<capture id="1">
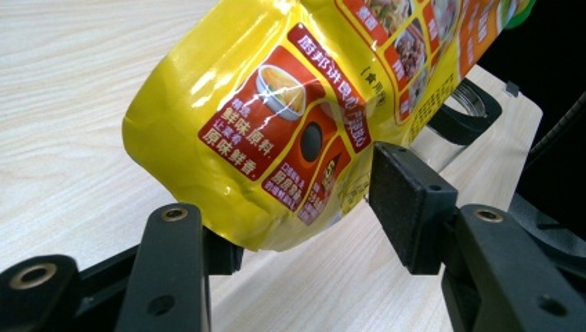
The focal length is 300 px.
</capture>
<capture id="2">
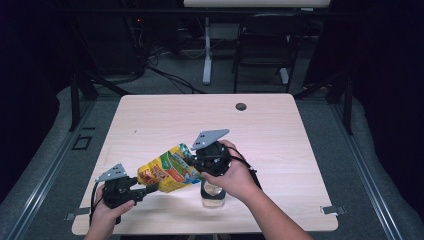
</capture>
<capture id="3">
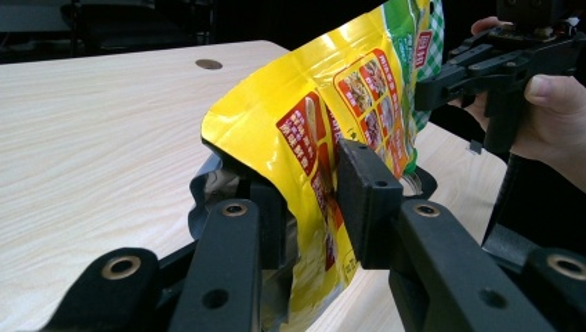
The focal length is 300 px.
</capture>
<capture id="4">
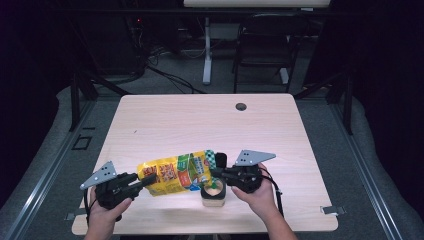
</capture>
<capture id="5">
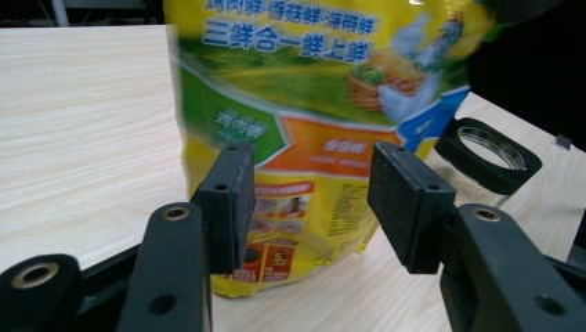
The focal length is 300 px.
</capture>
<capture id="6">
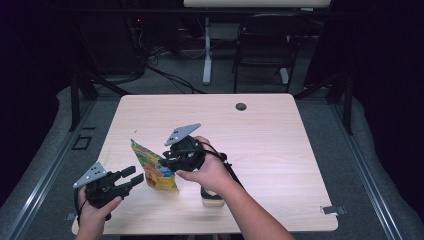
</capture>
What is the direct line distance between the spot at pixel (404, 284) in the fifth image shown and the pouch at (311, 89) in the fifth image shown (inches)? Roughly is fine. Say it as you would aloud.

Seven inches

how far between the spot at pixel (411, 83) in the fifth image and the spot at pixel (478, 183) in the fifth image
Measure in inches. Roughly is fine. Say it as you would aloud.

Six inches

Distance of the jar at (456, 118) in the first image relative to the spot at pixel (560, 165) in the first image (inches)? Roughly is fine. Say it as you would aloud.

Fifty-three inches

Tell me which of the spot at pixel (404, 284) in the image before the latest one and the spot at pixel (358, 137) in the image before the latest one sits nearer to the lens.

The spot at pixel (358, 137) in the image before the latest one

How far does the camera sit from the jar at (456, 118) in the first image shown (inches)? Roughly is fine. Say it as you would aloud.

Eight inches

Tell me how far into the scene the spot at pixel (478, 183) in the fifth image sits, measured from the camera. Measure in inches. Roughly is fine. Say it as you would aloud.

Nine inches

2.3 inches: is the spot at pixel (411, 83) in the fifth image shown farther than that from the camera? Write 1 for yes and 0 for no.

1

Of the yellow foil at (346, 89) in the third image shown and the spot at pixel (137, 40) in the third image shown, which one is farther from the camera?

The spot at pixel (137, 40) in the third image shown

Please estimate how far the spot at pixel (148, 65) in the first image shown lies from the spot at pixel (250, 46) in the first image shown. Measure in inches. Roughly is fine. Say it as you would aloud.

Nine inches

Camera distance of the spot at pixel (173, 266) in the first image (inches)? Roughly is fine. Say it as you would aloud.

Two inches

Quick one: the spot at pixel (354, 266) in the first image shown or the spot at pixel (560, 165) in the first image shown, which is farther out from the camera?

The spot at pixel (560, 165) in the first image shown

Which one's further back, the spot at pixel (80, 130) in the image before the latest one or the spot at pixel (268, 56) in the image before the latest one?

The spot at pixel (80, 130) in the image before the latest one

